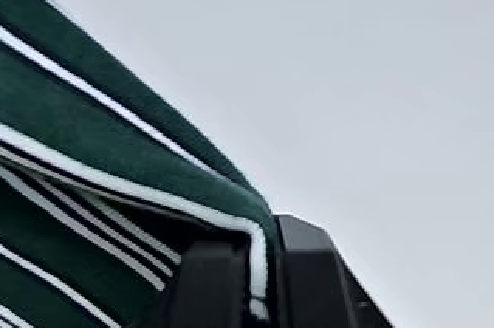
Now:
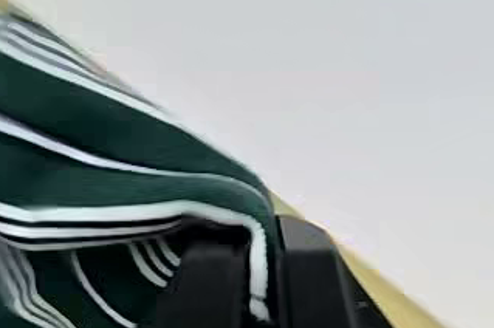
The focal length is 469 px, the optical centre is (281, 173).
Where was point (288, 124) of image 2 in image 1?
hidden
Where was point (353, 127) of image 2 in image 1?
hidden
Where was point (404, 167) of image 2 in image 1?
hidden
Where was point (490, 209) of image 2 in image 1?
hidden
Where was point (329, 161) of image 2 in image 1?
hidden
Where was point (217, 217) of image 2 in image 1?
on the gripper
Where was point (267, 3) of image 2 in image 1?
hidden
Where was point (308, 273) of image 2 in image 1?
on the gripper
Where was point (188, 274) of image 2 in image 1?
on the gripper
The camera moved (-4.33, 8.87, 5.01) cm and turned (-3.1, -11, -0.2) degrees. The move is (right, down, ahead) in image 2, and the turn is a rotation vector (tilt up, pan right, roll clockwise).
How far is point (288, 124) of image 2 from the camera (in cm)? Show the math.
Match in image 1: hidden, so can't triangulate
Depth ≈ 48.3 cm
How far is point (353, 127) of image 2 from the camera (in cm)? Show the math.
Match in image 1: hidden, so can't triangulate
Depth ≈ 45.6 cm
